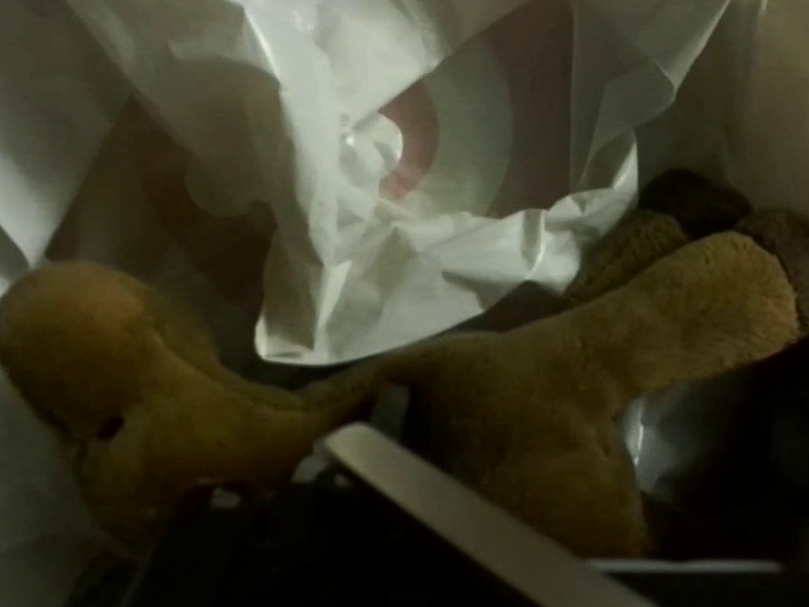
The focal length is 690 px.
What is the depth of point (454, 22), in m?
0.178
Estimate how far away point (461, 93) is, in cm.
18.6
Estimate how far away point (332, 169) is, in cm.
15.4
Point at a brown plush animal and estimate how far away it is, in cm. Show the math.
Pixel: (695, 305)
Edges: (69, 450), (788, 345)
Size in pixels = sqrt((788 - 69)**2 + (450 - 345)**2) = 727 px
True size ~ 14.9 cm
Distance = focal length * true size / size in pixels = 690 * 14.9 / 727 = 14.1 cm
